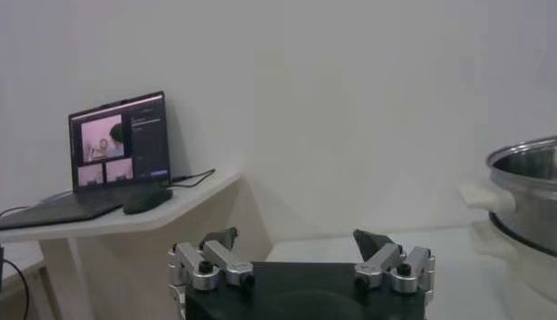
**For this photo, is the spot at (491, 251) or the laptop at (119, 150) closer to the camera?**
the spot at (491, 251)

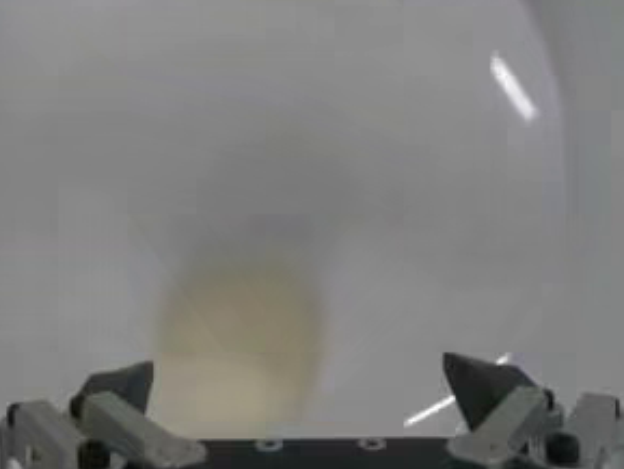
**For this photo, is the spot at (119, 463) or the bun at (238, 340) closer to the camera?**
the spot at (119, 463)

